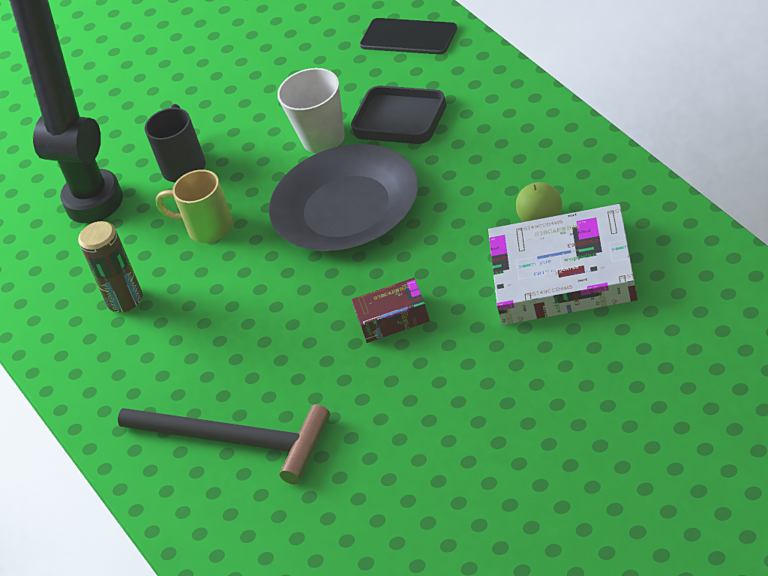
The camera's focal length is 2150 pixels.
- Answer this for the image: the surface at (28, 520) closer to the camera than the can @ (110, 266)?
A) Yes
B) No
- B
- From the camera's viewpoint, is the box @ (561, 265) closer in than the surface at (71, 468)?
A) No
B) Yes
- B
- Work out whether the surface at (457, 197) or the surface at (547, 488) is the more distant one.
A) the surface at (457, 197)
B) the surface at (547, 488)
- A
